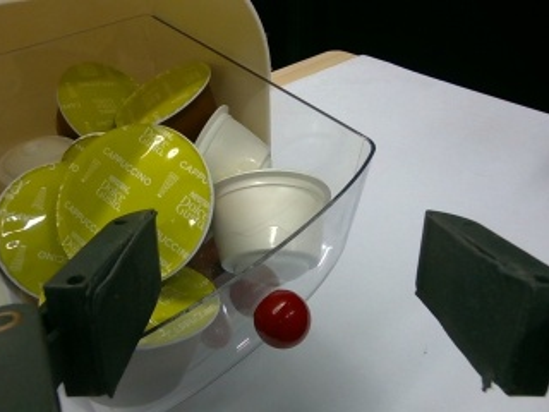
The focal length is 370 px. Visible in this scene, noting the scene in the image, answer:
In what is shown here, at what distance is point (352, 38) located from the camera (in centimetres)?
134.9

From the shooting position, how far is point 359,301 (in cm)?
26.5

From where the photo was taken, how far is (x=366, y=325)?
0.25 m

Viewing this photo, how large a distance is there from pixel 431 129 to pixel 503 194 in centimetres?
12.2

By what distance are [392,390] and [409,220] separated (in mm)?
150

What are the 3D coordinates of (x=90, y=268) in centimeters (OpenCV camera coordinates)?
(-3.4, 1.1, 6.7)

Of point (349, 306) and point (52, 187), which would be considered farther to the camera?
point (349, 306)

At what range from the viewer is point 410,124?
44.2cm

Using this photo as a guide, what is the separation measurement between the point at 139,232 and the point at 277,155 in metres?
0.10

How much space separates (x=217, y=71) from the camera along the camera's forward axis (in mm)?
177

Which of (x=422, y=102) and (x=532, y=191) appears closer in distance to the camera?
(x=532, y=191)

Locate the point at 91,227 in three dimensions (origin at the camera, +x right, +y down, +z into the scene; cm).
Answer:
(-6.5, 0.8, 13.0)

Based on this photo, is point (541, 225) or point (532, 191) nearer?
point (541, 225)

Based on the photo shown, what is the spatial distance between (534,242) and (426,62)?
0.96 m

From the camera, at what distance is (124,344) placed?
0.07 metres

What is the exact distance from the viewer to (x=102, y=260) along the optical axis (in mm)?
69

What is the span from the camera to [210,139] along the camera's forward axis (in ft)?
0.54

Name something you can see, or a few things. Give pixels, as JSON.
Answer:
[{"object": "small red knob", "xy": [282, 318]}]
